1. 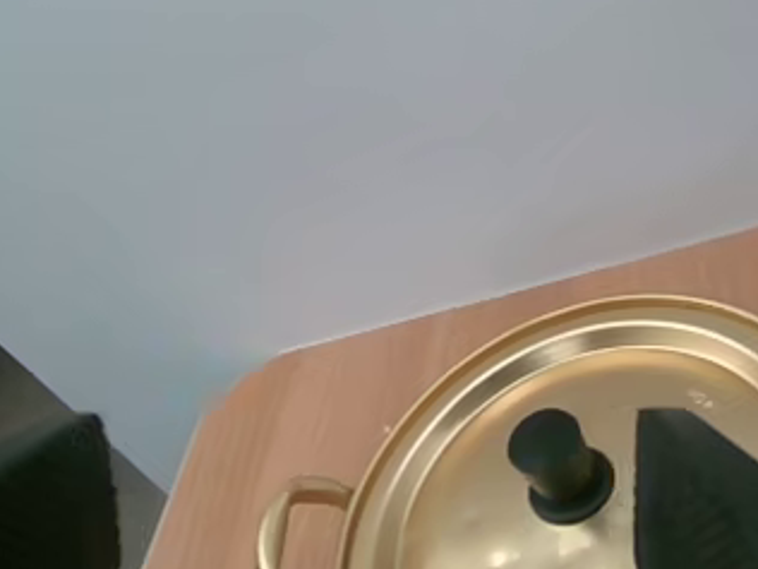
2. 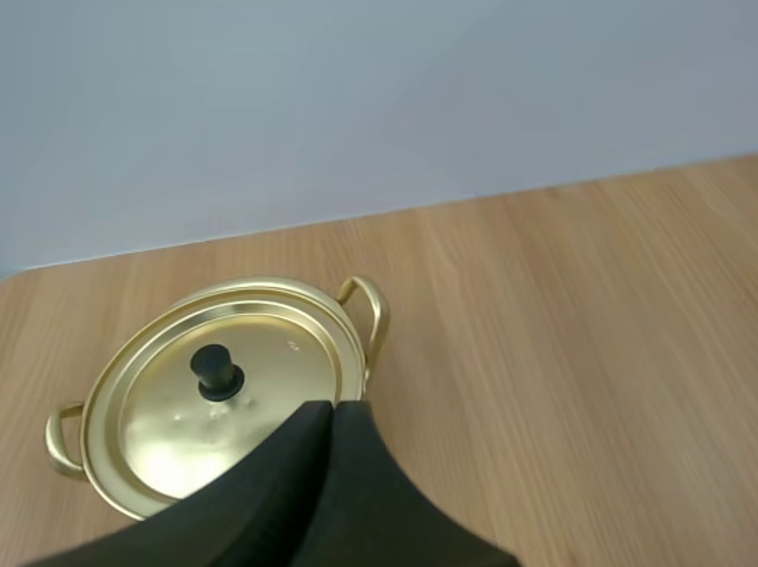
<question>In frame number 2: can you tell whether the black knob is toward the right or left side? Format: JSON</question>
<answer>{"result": "left"}</answer>
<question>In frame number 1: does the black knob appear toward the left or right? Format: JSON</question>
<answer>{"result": "right"}</answer>
